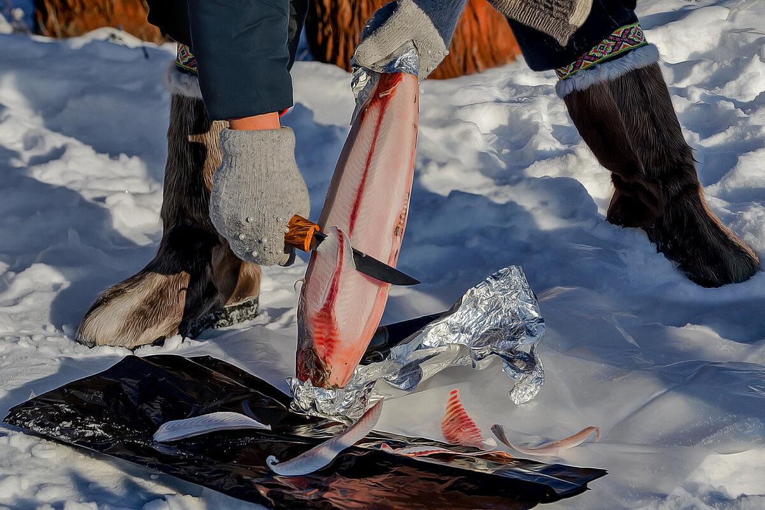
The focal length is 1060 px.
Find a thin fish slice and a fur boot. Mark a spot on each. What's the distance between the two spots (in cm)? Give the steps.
Thin fish slice: at (441, 451), depth ≈ 119.6 cm
Fur boot: at (183, 247), depth ≈ 160.2 cm
Offset in the image plane ≈ 43.6 cm
Depth offset = 160.2 - 119.6 = 40.6 cm
Distance = sqrt(offset in the image plane^2 + depth offset^2) = sqrt(43.6^2 + 40.6^2) = 59.6 cm
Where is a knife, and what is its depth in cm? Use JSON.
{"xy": [361, 260], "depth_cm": 128.5}
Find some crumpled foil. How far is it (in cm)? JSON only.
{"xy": [447, 345], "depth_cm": 135.1}
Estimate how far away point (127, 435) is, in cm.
119.9
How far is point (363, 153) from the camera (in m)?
1.342
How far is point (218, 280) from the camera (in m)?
1.597
